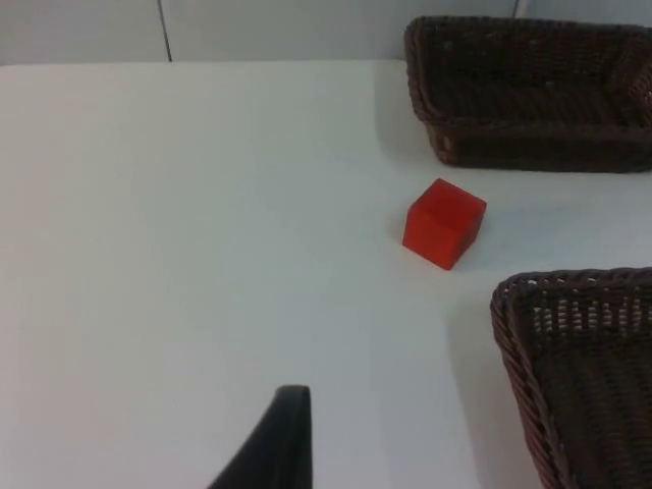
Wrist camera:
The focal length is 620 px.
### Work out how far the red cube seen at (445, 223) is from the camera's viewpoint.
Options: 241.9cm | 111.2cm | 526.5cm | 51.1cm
51.1cm

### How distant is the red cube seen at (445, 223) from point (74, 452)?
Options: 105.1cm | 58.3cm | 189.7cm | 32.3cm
32.3cm

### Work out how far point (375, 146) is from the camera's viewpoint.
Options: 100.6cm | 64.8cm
64.8cm

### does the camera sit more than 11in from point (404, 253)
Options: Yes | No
Yes

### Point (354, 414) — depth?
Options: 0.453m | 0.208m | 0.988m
0.453m

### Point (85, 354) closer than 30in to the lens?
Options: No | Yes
Yes

